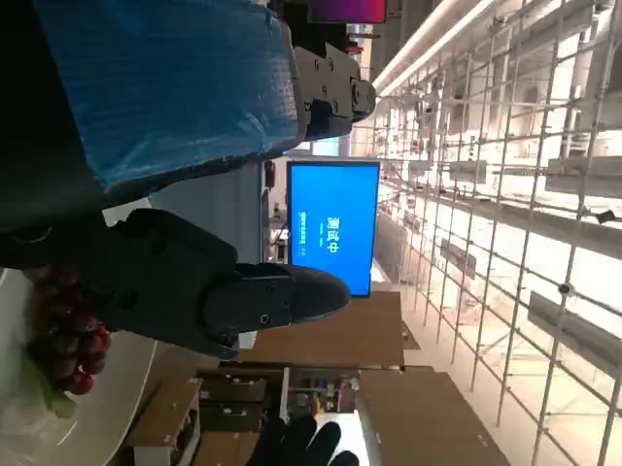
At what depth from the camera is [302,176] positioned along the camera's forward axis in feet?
5.095

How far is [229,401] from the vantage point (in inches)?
129.31

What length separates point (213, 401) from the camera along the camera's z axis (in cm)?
325.5

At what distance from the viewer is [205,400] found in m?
3.250

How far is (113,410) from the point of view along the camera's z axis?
34.8cm

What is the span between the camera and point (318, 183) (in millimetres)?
1557

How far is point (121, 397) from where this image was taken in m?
0.360

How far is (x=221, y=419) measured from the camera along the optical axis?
3118 mm

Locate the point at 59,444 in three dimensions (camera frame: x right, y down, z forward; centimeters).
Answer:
(-19.4, 16.2, 29.3)

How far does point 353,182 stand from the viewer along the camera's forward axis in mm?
1540
